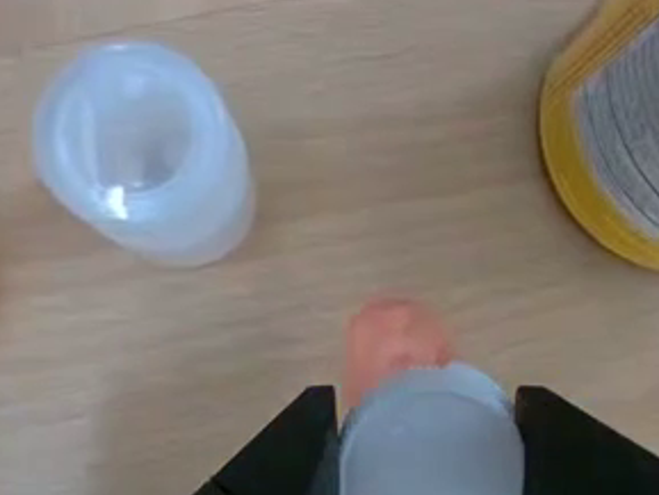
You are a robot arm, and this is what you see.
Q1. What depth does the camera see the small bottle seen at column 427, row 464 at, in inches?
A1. About 3.8 in.

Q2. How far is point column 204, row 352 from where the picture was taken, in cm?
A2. About 18.2 cm.

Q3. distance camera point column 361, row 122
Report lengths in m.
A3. About 0.190 m.

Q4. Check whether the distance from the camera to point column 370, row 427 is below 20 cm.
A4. Yep.

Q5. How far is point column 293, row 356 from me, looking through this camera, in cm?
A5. About 18.3 cm.

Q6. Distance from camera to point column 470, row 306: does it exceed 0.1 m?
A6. Yep.

